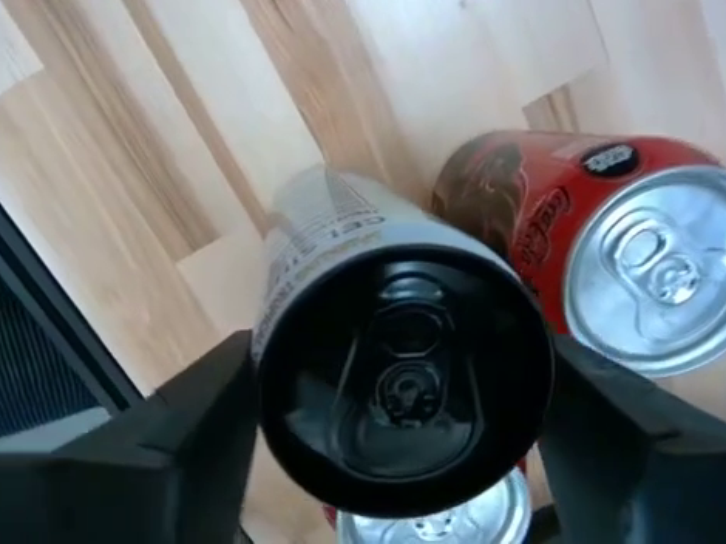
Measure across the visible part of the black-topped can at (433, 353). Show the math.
Real span ≈ 5.2 cm
Endpoints: (255, 329), (551, 370)
Span in pixels = √((551 - 255)² + (370 - 329)²) = 299 px
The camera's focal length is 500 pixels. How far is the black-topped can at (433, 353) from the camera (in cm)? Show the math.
Distance = focal length × real span / span in pixels = 500 × 5.2 / 299 = 8.7 cm
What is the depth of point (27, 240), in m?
0.24
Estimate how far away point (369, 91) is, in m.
0.23
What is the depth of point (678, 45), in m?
0.22
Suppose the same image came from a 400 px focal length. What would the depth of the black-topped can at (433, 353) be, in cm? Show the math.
Distance = focal length × real span / span in pixels = 400 × 5.2 / 299 = 7.0 cm
